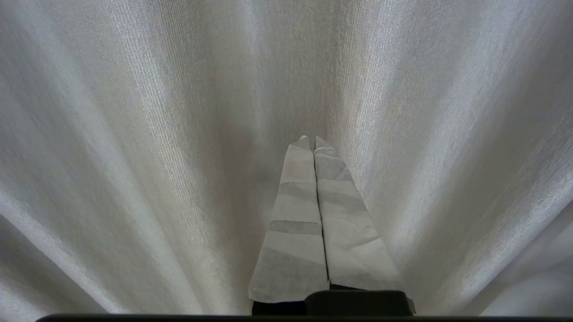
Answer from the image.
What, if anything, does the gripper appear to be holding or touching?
Possibly the pale fabric; contact is unclear.
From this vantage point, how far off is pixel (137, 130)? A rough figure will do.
The camera is 51 centimetres from pixel (137, 130).
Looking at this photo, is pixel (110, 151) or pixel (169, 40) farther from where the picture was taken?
That's pixel (110, 151).
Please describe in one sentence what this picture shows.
The picture shows a pair of pale, tapered gripper fingers with their tips close together in front of light-coloured fabric that falls in folds.
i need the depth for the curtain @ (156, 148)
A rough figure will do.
Around 53 centimetres.
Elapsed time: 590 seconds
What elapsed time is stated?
The stated elapsed time is 590 seconds.
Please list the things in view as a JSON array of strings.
["pale folded fabric", "two pale gripper fingers", "dark gripper base"]
